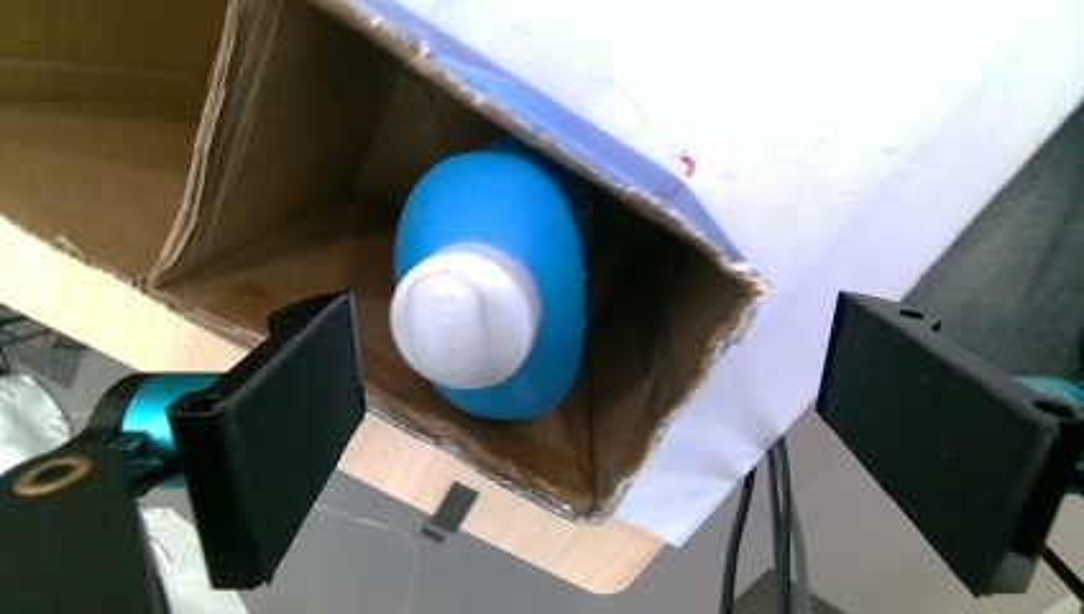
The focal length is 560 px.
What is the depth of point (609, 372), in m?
0.241
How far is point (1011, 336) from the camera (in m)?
0.381
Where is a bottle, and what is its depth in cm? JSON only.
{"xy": [492, 275], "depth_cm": 11.7}
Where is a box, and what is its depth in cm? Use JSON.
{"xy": [348, 95], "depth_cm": 23.3}
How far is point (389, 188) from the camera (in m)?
0.308
